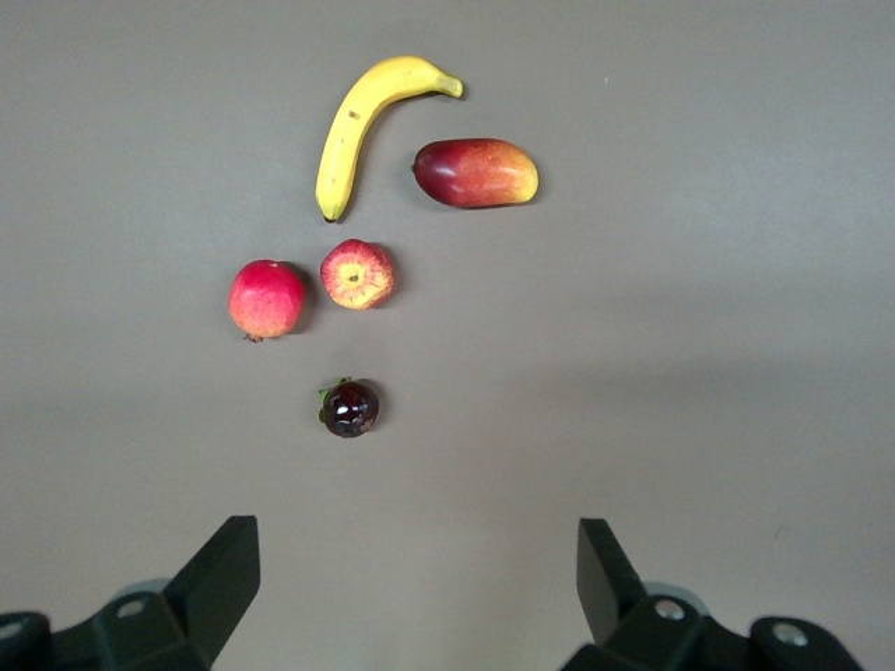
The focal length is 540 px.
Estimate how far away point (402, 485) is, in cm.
62.9
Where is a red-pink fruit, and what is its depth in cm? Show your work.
Location: (269, 290)
Edges: (267, 260), (267, 337)
Apparent size = 337 - 260 = 77 px
Real size: about 7.8 cm
Distance from the camera = focal length * real size / apparent size = 540 * 7.8 / 77 = 54.7 cm
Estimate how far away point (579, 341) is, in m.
0.587
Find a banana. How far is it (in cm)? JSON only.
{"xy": [399, 77], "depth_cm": 52.2}
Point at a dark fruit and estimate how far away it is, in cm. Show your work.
Location: (350, 411)
Edges: (348, 378), (348, 436)
Apparent size = 436 - 378 = 58 px
Real size: about 6.3 cm
Distance from the camera = focal length * real size / apparent size = 540 * 6.3 / 58 = 58.7 cm
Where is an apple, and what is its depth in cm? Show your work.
Location: (355, 271)
Edges: (333, 249), (383, 300)
Apparent size = sqrt((383 - 333)^2 + (300 - 249)^2) = 71 px
Real size: about 6.9 cm
Distance from the camera = focal length * real size / apparent size = 540 * 6.9 / 71 = 52.5 cm
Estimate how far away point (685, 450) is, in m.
0.599
